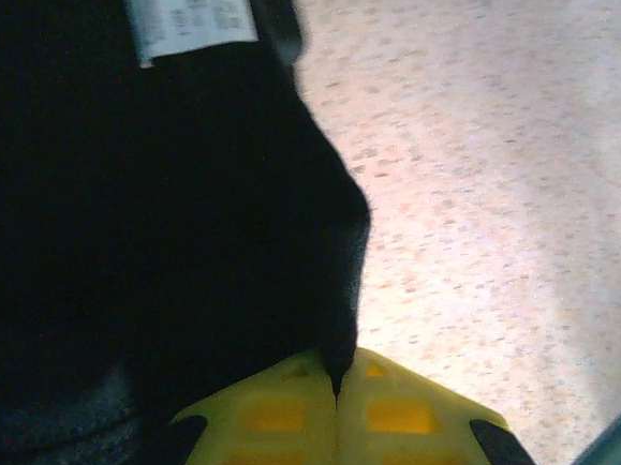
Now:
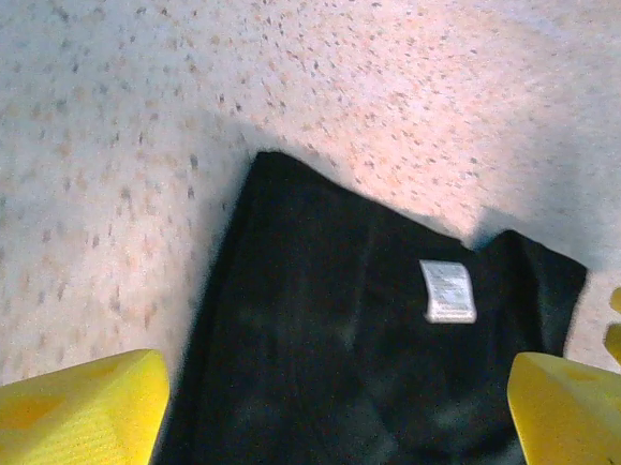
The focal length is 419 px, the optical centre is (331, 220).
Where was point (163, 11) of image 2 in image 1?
out of view
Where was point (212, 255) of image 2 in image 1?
out of view
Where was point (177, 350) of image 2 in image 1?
out of view
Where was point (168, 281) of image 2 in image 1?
out of view
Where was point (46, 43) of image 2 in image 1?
out of view
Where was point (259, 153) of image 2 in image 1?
out of view
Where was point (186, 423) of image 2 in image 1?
out of view
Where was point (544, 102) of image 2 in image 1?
out of view
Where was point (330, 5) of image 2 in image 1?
out of view
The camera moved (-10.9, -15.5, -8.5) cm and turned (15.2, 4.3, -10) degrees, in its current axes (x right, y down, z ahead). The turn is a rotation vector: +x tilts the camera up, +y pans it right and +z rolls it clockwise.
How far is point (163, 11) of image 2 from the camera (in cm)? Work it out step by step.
In image 1: out of view, so can't triangulate
Estimated depth ≈ 15.2 cm
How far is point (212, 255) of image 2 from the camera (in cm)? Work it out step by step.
In image 1: out of view, so can't triangulate
Estimated depth ≈ 15.8 cm
